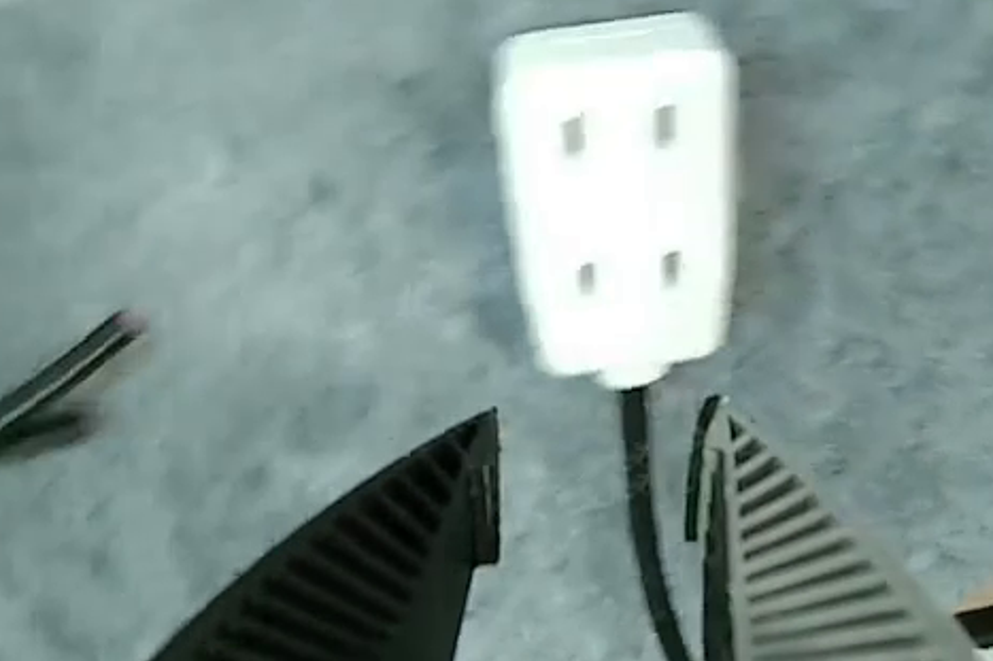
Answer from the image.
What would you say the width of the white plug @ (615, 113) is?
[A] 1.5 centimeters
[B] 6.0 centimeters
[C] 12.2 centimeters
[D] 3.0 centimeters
D

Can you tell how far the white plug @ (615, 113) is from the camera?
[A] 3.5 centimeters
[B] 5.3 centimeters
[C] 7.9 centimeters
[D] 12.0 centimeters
D

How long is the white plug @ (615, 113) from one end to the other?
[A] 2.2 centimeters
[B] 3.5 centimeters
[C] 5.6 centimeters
C

